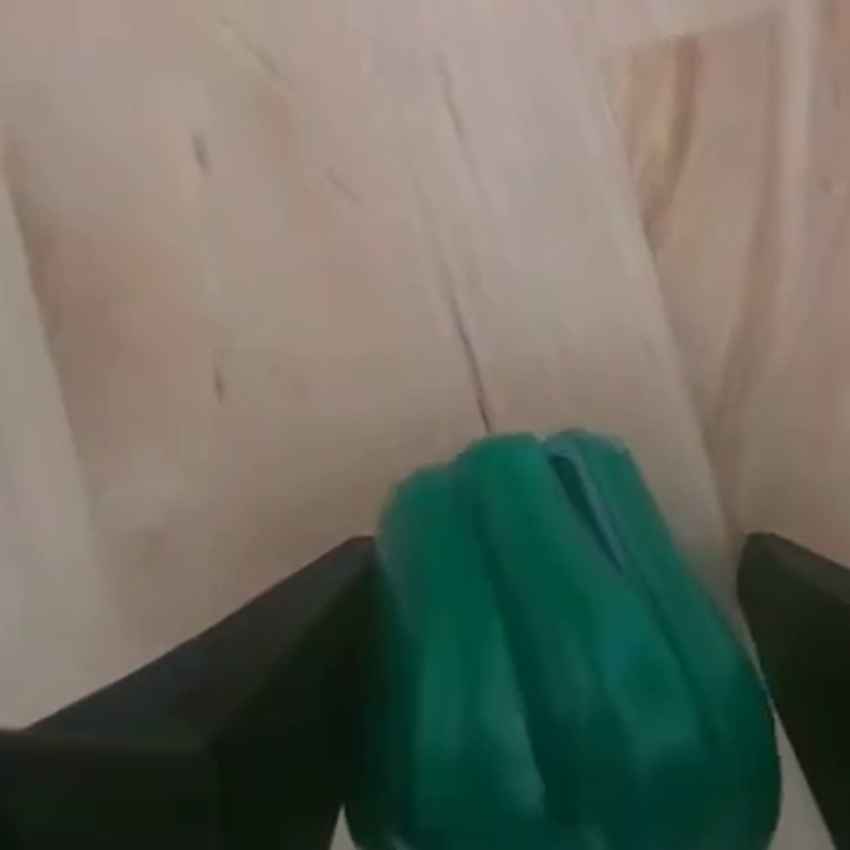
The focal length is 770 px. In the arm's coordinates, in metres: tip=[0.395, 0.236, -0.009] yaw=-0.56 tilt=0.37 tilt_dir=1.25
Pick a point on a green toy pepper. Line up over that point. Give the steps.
Green toy pepper: at (558, 650)
Where the gripper would land: (575, 559)
Offset right in the picture ≈ -0.002 m
Offset up in the picture ≈ -0.004 m
Picture right, in the arm's axes = (cos(yaw), sin(yaw)) = (cos(-0.56), sin(-0.56)) = (0.847, -0.531)
Picture up, in the arm's axes = (-sin(yaw), cos(yaw)) = (0.531, 0.847)
Move = offset right × picture right + offset up × picture up = -0.002 × (0.847, -0.531) + (-0.004) × (0.531, 0.847) = (-0.004, -0.002) m
New position = tip + move = (0.395, 0.236) + (-0.004, -0.002) = (0.391, 0.234) m
Distance to move = √((-0.004)² + (-0.002)²) = 0.004 m
Lined up before moving (within 0.02 m)? 0.004 < 0.02, so yes
